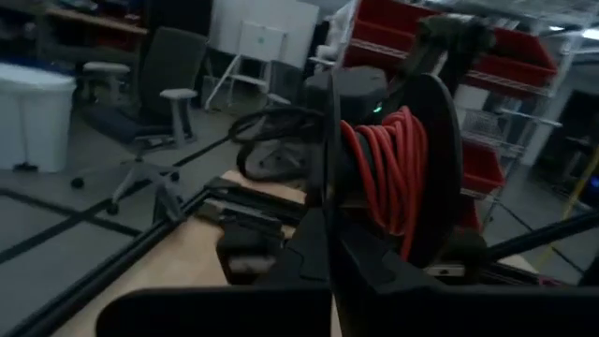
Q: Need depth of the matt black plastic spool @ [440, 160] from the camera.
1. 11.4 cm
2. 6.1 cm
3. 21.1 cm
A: 1
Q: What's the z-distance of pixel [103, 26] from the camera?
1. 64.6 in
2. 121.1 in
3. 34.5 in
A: 2
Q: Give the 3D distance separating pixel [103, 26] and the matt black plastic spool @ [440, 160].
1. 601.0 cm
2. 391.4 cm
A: 2
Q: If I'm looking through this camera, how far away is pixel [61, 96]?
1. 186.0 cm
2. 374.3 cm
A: 1
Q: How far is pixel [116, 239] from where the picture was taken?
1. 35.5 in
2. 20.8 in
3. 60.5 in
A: 3
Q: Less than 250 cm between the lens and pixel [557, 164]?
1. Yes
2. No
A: 2
